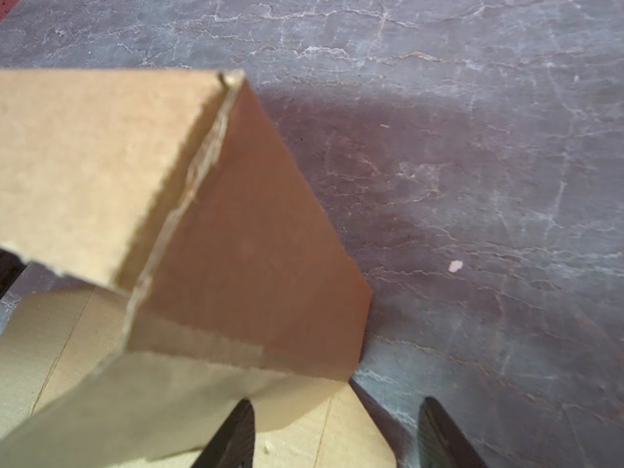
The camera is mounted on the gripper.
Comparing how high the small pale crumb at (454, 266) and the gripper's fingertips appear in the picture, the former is higher.
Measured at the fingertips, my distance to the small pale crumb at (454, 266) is 10.9 cm.
